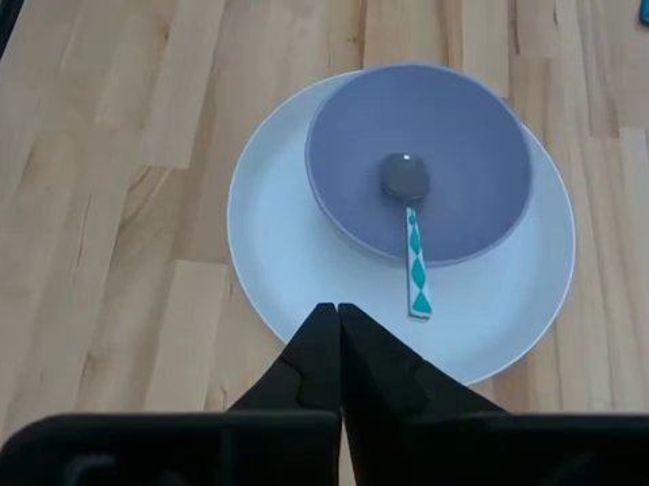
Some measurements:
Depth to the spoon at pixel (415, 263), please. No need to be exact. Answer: About 247 mm
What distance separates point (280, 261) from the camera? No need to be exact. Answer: About 338 mm
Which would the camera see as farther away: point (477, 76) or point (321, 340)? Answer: Point (477, 76)
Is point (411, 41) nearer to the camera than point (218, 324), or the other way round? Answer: Point (218, 324)
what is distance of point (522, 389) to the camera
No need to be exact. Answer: About 323 mm
